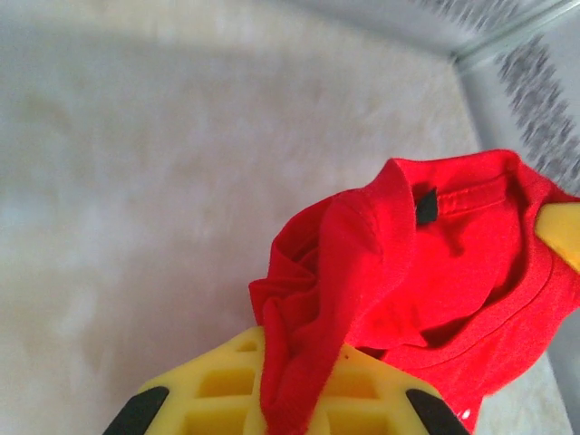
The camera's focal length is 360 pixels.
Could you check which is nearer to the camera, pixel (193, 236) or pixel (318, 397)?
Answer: Pixel (318, 397)
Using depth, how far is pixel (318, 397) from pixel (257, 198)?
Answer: Approx. 20.6 cm
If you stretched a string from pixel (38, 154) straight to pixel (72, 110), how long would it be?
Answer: Approx. 3.2 cm
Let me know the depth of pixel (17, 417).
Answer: Approx. 15.2 cm
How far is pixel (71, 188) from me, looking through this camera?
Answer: Approx. 18.4 cm
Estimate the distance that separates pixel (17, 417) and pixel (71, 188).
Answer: Approx. 10.6 cm
